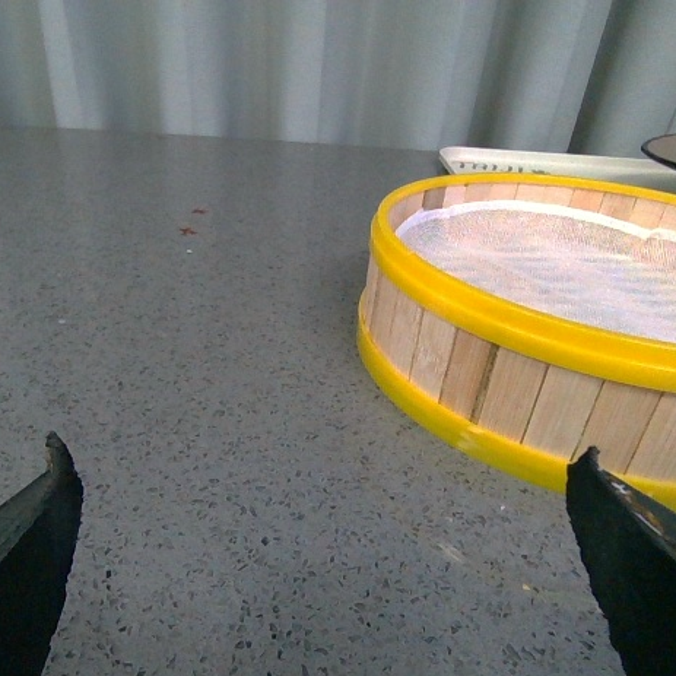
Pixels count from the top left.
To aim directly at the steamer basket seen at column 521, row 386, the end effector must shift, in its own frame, down.
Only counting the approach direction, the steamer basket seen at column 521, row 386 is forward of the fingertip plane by 9.9 cm.
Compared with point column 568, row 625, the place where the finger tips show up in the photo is higher.
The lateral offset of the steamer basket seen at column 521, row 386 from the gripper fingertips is 8.3 cm right.
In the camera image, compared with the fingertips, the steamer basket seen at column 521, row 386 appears higher.
